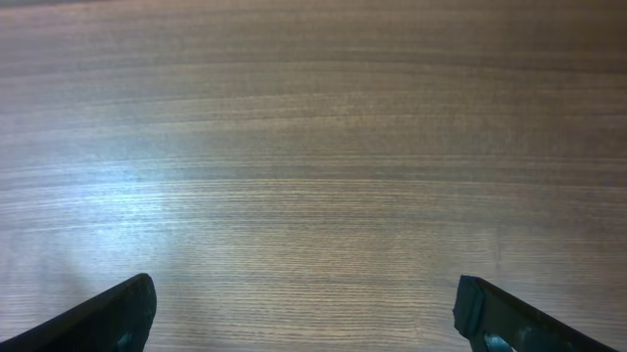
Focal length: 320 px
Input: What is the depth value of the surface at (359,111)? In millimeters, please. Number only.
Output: 334
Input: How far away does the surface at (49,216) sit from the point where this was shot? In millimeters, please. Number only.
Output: 331
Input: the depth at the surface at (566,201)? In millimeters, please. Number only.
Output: 299
